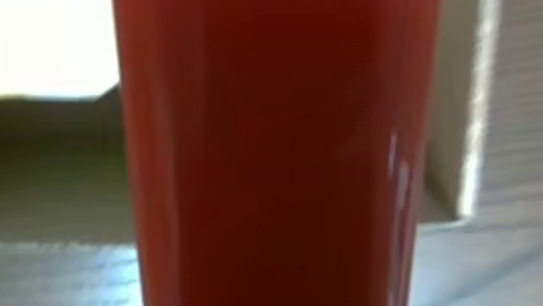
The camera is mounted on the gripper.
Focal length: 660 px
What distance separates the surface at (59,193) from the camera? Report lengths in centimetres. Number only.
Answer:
22.7
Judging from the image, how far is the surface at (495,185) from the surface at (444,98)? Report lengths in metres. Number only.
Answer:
0.111
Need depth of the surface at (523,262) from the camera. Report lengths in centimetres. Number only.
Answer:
32.2
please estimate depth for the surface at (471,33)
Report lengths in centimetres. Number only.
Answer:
19.8
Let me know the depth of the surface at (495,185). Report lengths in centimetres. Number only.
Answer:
30.7
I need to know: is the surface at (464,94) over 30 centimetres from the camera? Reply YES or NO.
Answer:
NO.
